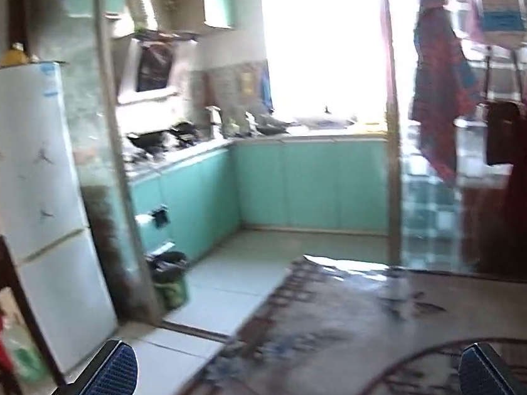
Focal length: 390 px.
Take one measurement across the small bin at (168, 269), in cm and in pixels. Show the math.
True span ~ 34.6 cm
Opposite edges: (165, 251), (177, 308)
Span in the image = sqrt((177 - 165)**2 + (308 - 251)**2) = 58 px
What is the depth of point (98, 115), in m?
1.63
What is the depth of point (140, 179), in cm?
210.1
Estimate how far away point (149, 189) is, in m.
2.17
